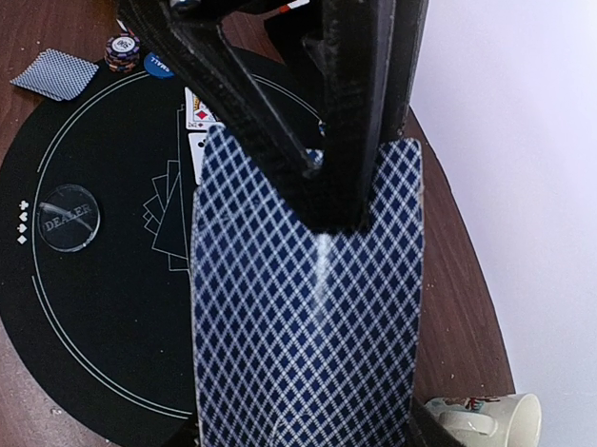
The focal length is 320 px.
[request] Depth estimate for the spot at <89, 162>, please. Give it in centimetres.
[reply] 26.5
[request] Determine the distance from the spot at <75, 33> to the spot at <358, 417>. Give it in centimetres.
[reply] 47.1
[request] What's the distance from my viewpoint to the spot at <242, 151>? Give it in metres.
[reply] 0.073
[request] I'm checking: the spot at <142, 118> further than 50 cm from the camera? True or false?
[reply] false
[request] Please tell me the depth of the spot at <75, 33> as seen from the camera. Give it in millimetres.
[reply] 293
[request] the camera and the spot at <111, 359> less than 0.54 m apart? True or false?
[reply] true
